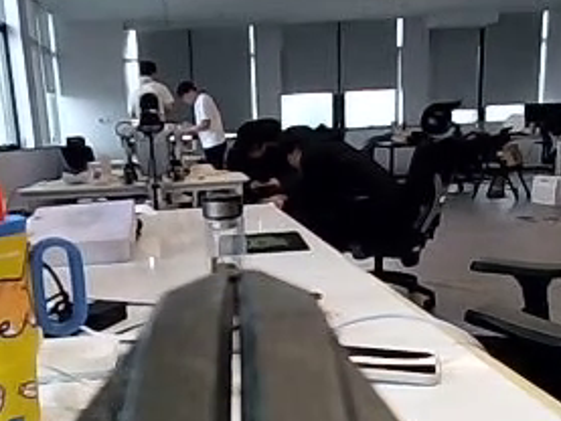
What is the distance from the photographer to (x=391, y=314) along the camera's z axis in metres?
0.91

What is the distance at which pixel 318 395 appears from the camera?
6.6 centimetres

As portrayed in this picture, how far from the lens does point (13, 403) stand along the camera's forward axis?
1.810 ft

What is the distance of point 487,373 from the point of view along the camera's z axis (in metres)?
0.70

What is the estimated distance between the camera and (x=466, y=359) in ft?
2.42

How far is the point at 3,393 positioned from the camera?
0.55 meters
